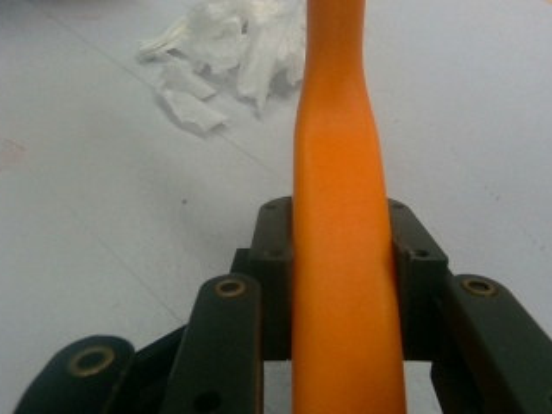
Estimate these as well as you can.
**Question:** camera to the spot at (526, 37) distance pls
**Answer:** Maybe 29 cm.

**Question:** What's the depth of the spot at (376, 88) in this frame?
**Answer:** 26 cm, roughly.

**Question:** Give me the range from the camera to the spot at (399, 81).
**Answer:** Approximately 26 cm.

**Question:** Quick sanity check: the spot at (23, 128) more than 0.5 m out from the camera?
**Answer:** No.

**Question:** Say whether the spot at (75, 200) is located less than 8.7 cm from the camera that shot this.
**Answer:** No.

